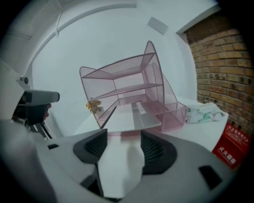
more distant of the surface at column 121, row 152 / the surface at column 168, row 77: the surface at column 168, row 77
the surface at column 168, row 131 observed depth: 17cm
camera range to the surface at column 170, row 124: 16cm
the surface at column 75, row 91 range from camera: 55cm
camera-to-surface at column 174, row 81 distance: 53cm
camera-to-surface at column 116, row 57 distance: 49cm
3D distance between the surface at column 116, row 57 and the surface at column 170, row 124: 63cm
